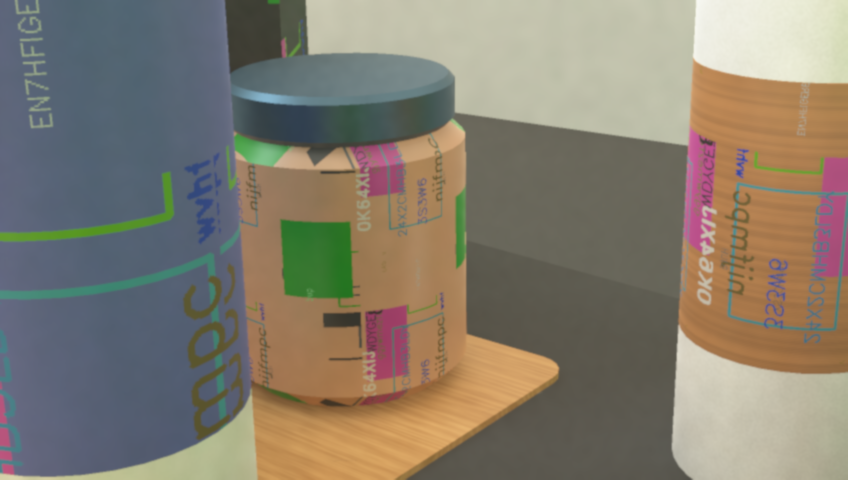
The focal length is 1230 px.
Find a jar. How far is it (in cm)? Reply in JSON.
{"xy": [350, 225], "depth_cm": 35.8}
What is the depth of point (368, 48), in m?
3.905
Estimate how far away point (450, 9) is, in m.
3.686
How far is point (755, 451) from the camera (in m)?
0.325
